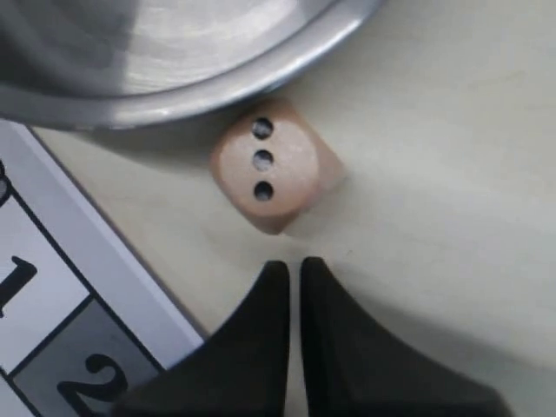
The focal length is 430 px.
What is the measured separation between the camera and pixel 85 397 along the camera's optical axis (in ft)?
0.478

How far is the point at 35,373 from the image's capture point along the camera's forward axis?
149 millimetres

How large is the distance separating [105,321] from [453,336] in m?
0.111

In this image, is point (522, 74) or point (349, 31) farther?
point (522, 74)

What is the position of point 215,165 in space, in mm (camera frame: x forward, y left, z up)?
(113, 16, 7)

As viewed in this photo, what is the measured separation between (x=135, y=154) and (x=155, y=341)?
0.206 ft

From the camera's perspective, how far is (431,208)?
13.1 centimetres

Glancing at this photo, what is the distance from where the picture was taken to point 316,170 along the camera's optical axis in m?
0.107

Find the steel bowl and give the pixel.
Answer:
(182, 82)

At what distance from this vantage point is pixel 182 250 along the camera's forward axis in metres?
0.142

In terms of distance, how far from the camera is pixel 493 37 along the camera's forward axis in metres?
0.130

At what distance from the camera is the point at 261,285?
99mm

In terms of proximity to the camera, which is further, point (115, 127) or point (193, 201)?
point (193, 201)

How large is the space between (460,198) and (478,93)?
32 millimetres

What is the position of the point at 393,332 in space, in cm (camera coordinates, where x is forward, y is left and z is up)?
(13.2, -3.6, -4.3)

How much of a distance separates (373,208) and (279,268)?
0.133ft

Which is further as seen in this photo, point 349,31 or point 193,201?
point 193,201

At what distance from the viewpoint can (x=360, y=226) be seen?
0.134m

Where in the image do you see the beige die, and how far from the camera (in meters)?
(276, 174), 0.109 meters
